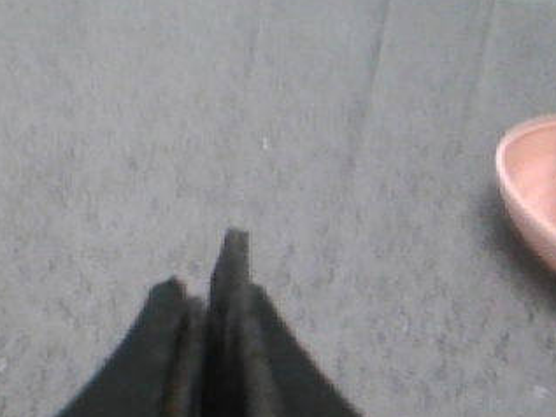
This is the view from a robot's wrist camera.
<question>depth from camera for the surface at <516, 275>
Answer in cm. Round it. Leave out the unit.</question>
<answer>33</answer>
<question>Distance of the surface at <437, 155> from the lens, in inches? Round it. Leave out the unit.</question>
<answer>17</answer>
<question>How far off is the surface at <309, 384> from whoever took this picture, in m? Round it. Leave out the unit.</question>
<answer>0.09</answer>
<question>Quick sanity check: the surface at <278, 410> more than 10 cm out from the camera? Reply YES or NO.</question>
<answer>NO</answer>
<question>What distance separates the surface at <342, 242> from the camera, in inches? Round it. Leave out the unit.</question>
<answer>13</answer>
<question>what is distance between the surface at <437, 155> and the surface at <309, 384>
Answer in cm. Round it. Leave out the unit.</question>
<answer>34</answer>
